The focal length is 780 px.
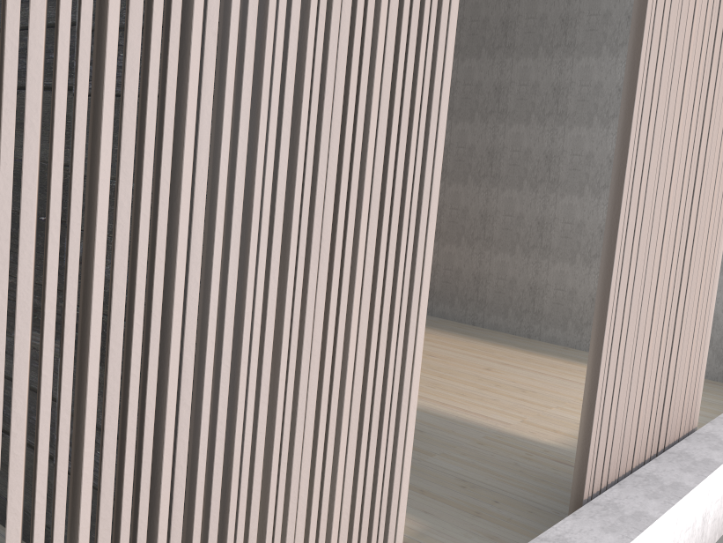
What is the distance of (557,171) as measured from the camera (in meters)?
5.76

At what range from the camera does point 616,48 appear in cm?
544

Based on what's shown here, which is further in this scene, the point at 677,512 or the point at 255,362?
the point at 677,512

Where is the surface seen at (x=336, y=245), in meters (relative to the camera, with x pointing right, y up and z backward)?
(-0.04, 0.04, -1.27)

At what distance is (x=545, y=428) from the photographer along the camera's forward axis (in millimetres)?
3773

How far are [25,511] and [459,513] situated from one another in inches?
54.7

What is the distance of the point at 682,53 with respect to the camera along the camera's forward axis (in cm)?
239

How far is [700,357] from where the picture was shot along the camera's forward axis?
3.04 m

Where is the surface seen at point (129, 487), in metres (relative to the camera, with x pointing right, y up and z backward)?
(-0.30, -0.28, -1.03)

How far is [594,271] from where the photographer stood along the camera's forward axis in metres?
5.61

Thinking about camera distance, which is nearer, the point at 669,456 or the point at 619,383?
the point at 619,383

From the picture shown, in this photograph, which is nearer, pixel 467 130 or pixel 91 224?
pixel 91 224

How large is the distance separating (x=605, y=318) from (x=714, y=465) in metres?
0.86

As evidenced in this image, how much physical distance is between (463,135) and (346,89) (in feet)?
16.9

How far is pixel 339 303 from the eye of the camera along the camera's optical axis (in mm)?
1310

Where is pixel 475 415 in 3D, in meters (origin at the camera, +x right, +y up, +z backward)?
(0.57, -0.72, -3.88)

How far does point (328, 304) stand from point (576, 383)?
373 centimetres

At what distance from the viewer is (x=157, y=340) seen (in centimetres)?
103

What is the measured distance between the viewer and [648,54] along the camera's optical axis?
217 centimetres

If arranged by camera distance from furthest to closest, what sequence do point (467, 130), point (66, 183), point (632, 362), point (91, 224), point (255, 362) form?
point (467, 130) > point (632, 362) > point (66, 183) > point (255, 362) > point (91, 224)

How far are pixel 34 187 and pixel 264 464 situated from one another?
0.60 m

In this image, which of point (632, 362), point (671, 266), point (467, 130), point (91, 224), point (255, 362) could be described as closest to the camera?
point (91, 224)

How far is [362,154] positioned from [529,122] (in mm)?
4848
